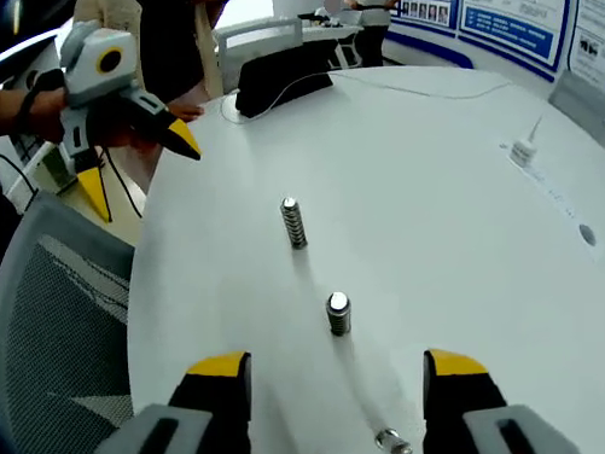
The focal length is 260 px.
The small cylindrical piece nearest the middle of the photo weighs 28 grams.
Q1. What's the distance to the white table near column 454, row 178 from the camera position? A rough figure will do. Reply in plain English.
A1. 29 centimeters.

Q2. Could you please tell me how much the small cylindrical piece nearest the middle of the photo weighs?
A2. It weighs 28 grams.

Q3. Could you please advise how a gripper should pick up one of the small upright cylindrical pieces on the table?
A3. Close the fingers gently around its sides and lift straight up, so that it doesn't tip over or roll away.

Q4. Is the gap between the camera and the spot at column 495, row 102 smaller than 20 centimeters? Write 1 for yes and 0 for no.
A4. 0

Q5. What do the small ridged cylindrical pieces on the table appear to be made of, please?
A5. They appear to be made of shiny, silvery metal.

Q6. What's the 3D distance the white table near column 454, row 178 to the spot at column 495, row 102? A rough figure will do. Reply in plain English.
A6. ~43 centimeters

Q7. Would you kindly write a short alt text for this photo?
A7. A gripper's yellow-tipped fingers approach a few small cylindrical pieces on a white table, with another gripper held at the left.

